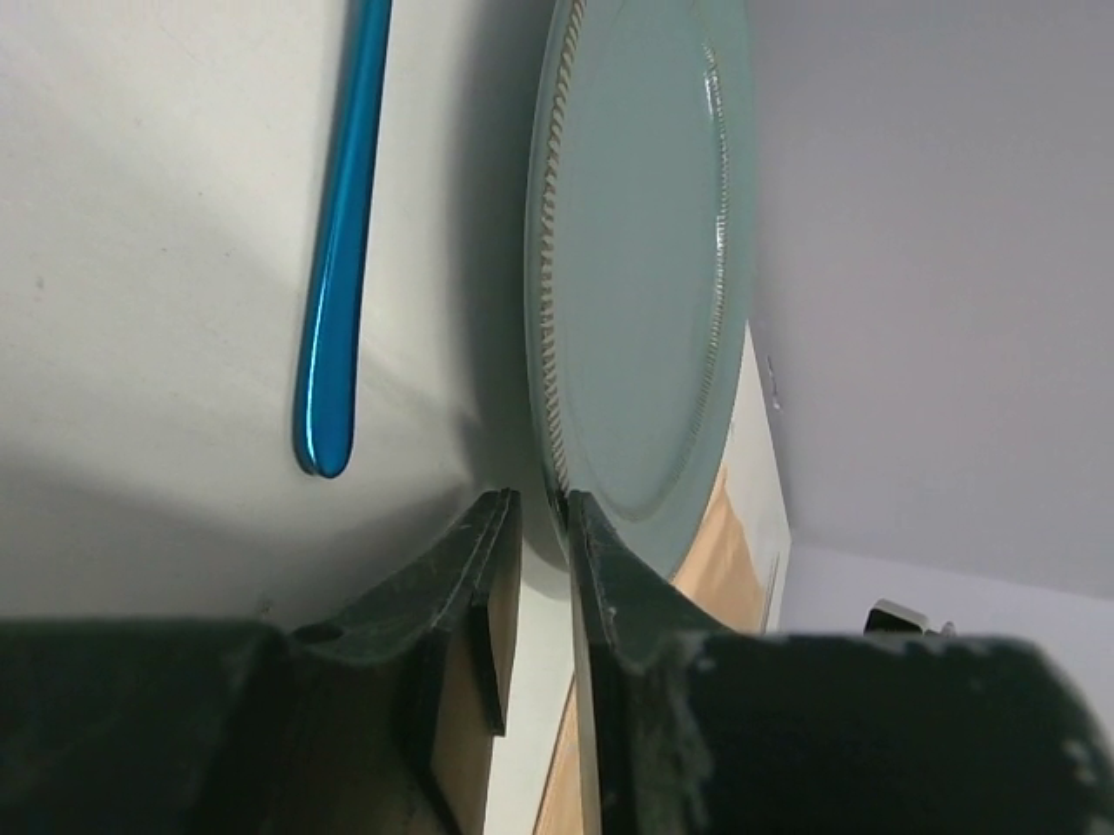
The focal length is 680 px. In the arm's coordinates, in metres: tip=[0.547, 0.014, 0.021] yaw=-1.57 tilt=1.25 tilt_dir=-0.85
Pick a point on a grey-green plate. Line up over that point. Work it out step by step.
Grey-green plate: at (639, 209)
Spot straight below the gripper: (484, 489)
Offset right in the picture ≈ 0.084 m
Offset up in the picture ≈ 0.068 m
Picture right, in the arm's axes = (cos(yaw), sin(yaw)) = (cos(-1.57), sin(-1.57)) = (0.001, -1.000)
Picture up, in the arm's axes = (-sin(yaw), cos(yaw)) = (1.000, 0.001)
Move = offset right · picture right + offset up · picture up = 0.084 · (0.001, -1.000) + 0.068 · (1.000, 0.001) = (0.068, -0.084) m
Goal = tip + move = (0.547, 0.014) + (0.068, -0.084) = (0.615, -0.070) m
Length of the move = √(0.068² + (-0.084)²) = 0.108 m
Lined up before the move (within 0.02 m)? 0.108 ≥ 0.02, so no
